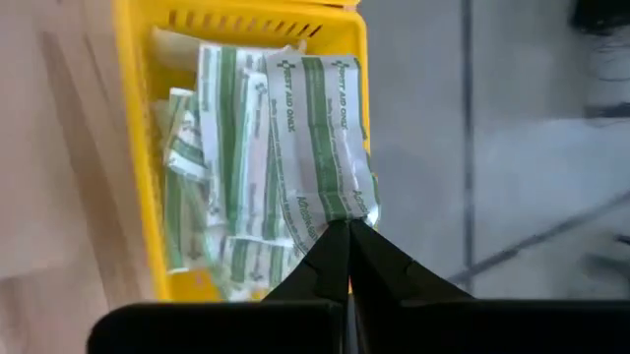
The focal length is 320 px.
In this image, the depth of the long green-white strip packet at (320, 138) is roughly 4 in.
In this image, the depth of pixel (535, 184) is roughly 73 in.
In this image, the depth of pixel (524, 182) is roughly 71 in.
